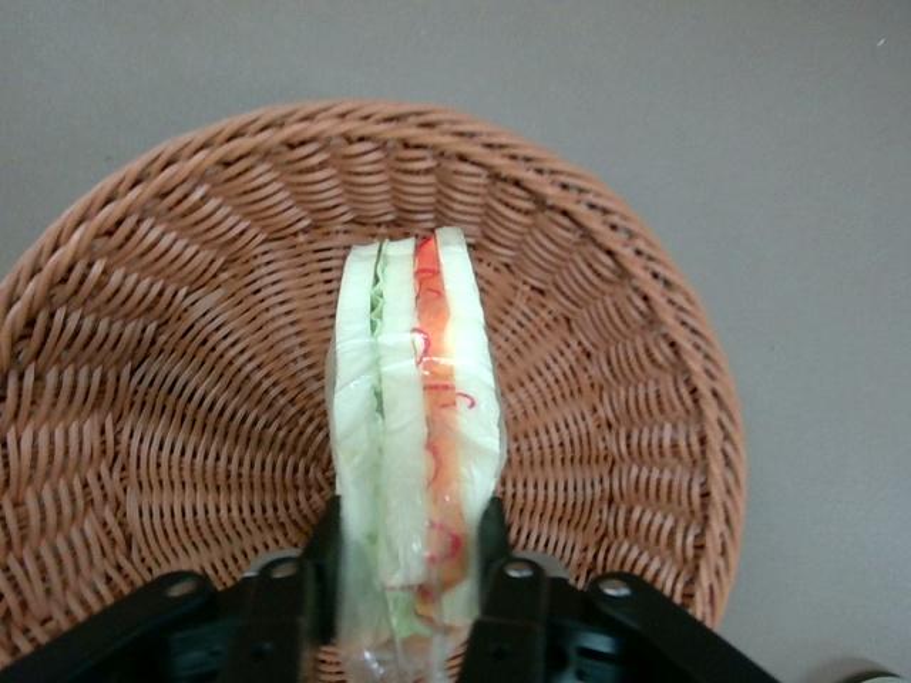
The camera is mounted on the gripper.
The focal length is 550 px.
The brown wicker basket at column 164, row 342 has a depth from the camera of 9.3 inches.
